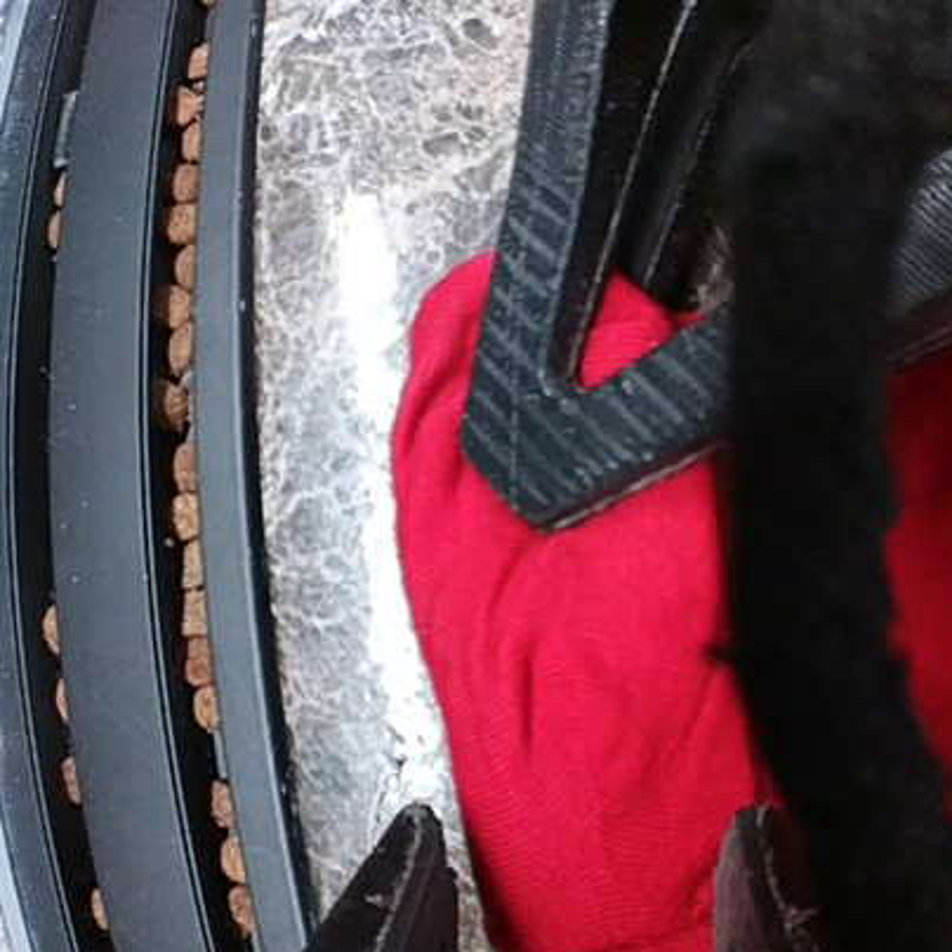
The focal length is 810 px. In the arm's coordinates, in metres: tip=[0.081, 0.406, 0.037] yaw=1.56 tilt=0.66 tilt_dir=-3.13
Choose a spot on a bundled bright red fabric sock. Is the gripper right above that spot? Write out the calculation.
Bundled bright red fabric sock: pixel (590, 705)
Spot straight below the gripper: (591, 842)
Offset right in the picture ≈ 0.000 m
Offset up in the picture ≈ 0.015 m
Picture right, in the arm's axes = (cos(yaw), sin(yaw)) = (cos(1.56), sin(1.56)) = (0.011, 1.000)
Picture up, in the arm's axes = (-sin(yaw), cos(yaw)) = (-1.000, 0.011)
Move = offset right × picture right + offset up × picture up = 0.000 × (0.011, 1.000) + 0.015 × (-1.000, 0.011) = (-0.015, 0.000) m
Goal = tip + move = (0.081, 0.406) + (-0.015, 0.000) = (0.066, 0.406) m
Distance to move = √((-0.015)² + 0.000²) = 0.015 m
Lined up (within 0.02 m)? 0.015 < 0.02, so yes
